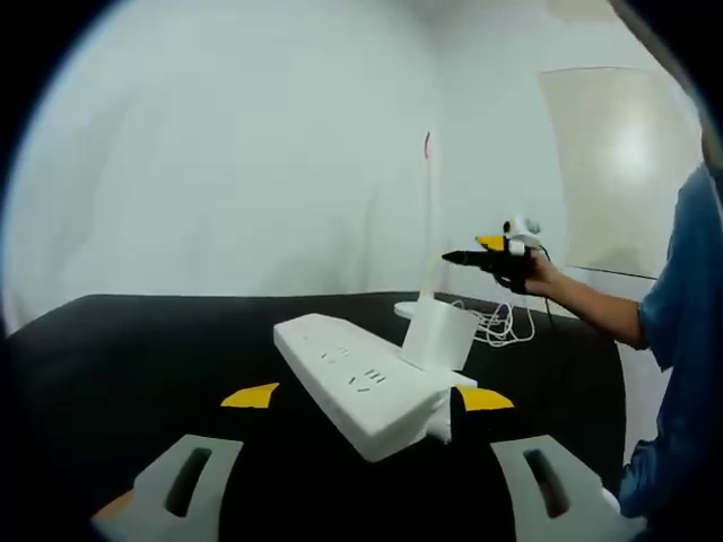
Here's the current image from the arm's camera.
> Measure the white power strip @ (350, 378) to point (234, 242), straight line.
50 centimeters
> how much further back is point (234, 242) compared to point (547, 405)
That's about 37 centimeters.
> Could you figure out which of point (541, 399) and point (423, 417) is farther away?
Point (541, 399) is further.
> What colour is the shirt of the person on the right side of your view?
Blue
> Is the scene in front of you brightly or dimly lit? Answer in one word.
Brightly
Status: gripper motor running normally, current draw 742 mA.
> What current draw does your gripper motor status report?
The gripper motor's current draw is 742 mA.
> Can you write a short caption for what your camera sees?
A power strip rests on a dark table while a person at the right holds a black and yellow device.
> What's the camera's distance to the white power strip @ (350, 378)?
It's about 16 centimeters away.
